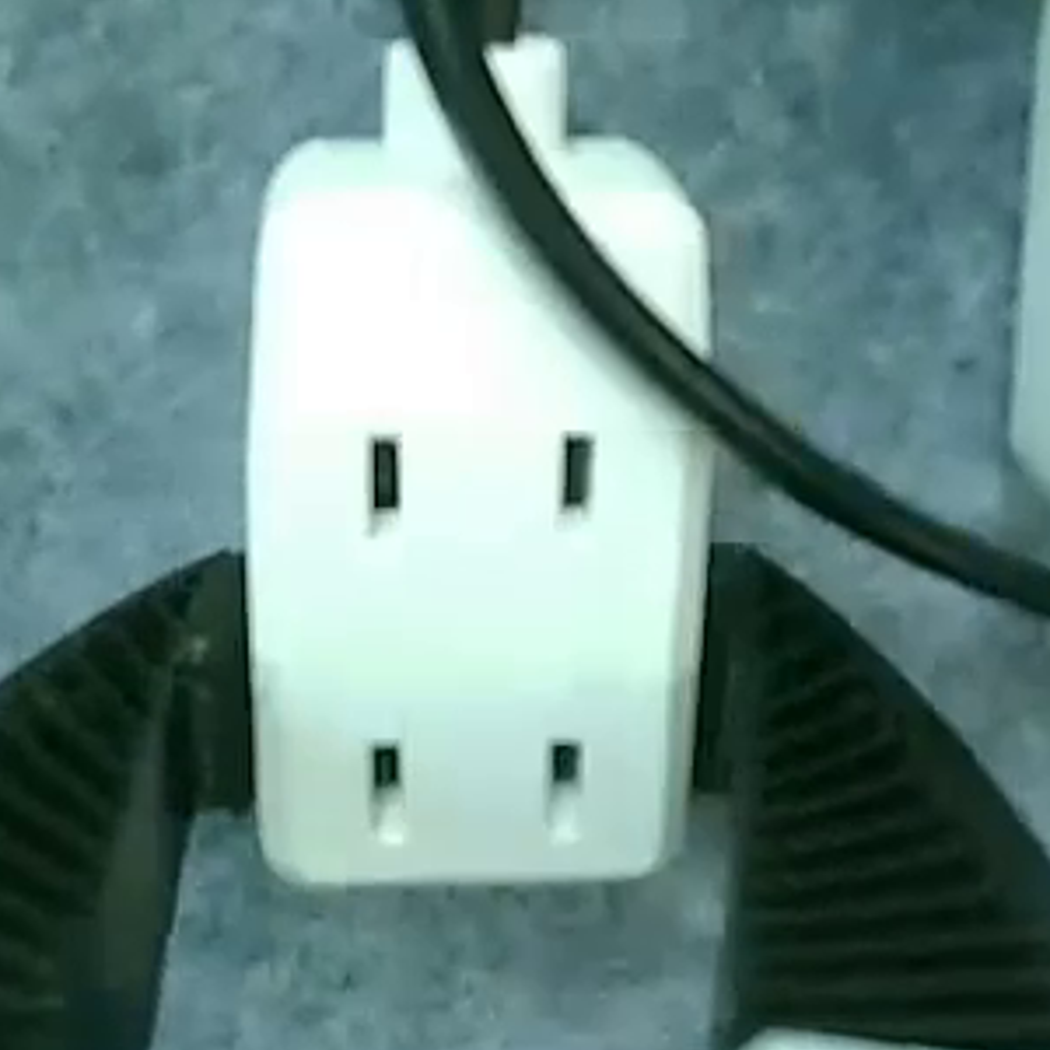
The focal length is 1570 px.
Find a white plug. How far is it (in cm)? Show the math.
Position in the image: (474, 495)
Edge pixels: (250, 465), (712, 465)
Size in the image = 712 - 250 = 462 px
Actual size ≈ 3.2 cm
Distance from the camera = focal length × actual size / size in the image = 1570 × 3.2 / 462 = 10.9 cm
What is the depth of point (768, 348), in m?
0.121
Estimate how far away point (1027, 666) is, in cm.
12.7
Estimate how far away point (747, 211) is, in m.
0.118
